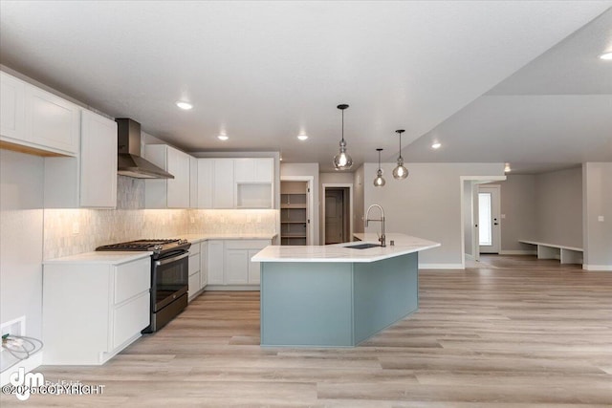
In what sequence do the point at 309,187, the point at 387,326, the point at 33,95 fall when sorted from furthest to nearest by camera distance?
the point at 309,187 → the point at 387,326 → the point at 33,95

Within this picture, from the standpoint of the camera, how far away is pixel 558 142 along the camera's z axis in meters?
5.67

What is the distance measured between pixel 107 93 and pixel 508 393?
411 cm

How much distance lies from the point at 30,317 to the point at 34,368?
17.0 inches

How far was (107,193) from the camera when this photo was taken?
304 cm

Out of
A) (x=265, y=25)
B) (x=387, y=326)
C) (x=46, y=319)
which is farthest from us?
(x=387, y=326)

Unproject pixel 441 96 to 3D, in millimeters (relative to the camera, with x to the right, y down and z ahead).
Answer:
(1254, -1001, 2877)

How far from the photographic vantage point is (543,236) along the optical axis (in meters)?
8.48

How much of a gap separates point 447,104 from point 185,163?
3.73m

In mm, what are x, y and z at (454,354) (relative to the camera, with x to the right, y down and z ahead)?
(1349, 1362, 2816)

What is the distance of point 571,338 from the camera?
315 centimetres

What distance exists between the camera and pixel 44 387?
2.32 m

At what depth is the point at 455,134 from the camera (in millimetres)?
5344

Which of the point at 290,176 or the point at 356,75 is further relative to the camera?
the point at 290,176

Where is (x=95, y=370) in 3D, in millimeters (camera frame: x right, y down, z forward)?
(-1739, 1372, 2561)

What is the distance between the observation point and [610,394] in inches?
87.0

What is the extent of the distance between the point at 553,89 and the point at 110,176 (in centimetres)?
497

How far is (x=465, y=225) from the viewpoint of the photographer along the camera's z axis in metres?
8.45

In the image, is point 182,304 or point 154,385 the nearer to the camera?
point 154,385

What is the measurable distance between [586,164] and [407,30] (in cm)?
749

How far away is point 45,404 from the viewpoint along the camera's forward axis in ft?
7.00

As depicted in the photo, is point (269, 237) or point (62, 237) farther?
point (269, 237)

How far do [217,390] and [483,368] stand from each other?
7.00 ft
